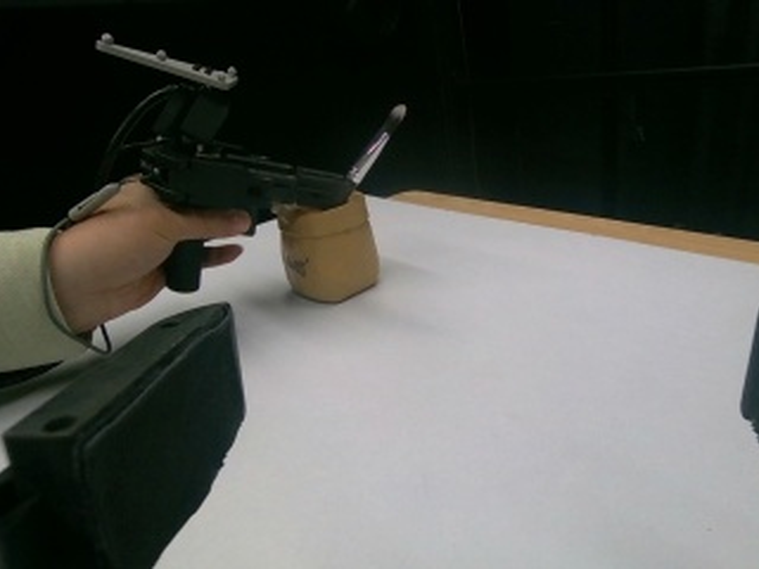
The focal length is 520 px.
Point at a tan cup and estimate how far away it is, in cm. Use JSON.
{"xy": [328, 243], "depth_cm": 39.9}
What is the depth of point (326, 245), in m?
0.40
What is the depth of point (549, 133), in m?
1.61
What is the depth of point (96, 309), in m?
0.34
